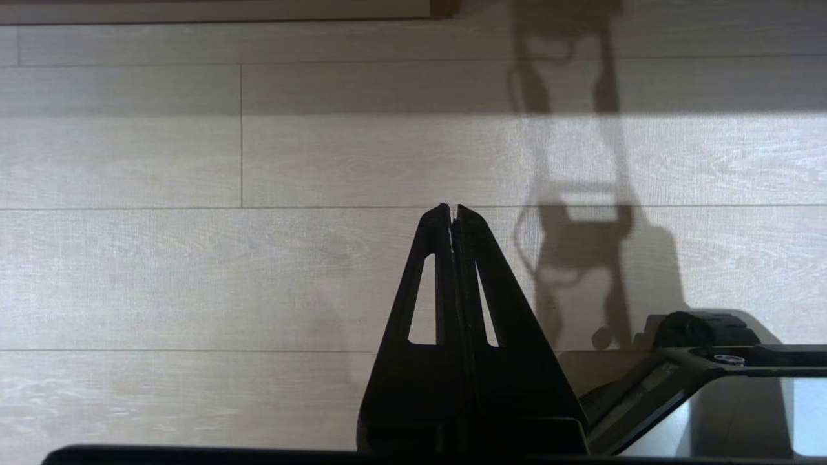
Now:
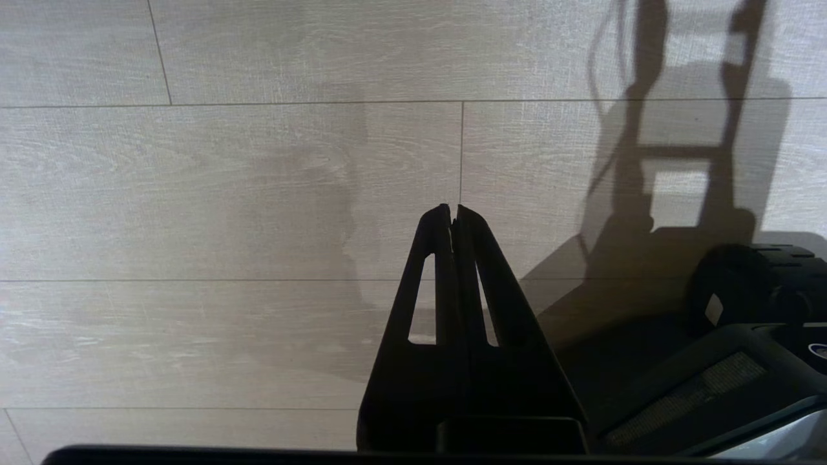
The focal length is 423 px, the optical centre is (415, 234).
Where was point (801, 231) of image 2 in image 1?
[729, 308]
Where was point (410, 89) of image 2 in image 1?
[415, 198]
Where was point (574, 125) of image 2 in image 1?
[536, 224]
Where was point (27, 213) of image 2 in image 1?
[109, 289]
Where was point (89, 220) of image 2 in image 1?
[156, 296]
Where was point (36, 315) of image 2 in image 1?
[83, 384]
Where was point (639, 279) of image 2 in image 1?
[608, 352]
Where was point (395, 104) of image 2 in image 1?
[404, 209]
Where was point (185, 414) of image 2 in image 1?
out of view
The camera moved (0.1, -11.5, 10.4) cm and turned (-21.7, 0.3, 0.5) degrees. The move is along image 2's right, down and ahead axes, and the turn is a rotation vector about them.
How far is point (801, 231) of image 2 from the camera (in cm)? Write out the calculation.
In image 1: (729, 308)
Lens distortion: small
With the camera's turn undone = (729, 308) rotated by (21.7, -0.3, -0.5) degrees = (728, 143)
Disparity in y = 143 − 231 = -88 px
Pixels from centre = 143 − 234 = -91 px
Depth = (focal length × move down − pixels from centre × move ahead) ÷ disparity = (423 × (-11.5) − (-91) × 10.4) ÷ (-88) = (-4864.5 − (-946.4)) ÷ (-88) = -3918.1 ÷ (-88) = 44.5 cm
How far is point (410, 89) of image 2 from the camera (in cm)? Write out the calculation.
In image 1: (415, 198)
Lens distortion: small
With the camera's turn undone = (415, 198) rotated by (21.7, -0.3, -0.5) degrees = (412, 23)
Disparity in y = 23 − 89 = -66 px
Pixels from centre = 23 − 234 = -211 px
Depth = (focal length × move down − pixels from centre × move ahead) ÷ disparity = (423 × (-11.5) − (-211) × 10.4) ÷ (-66) = (-4864.5 − (-2194.4)) ÷ (-66) = -2670.1 ÷ (-66) = 40.5 cm
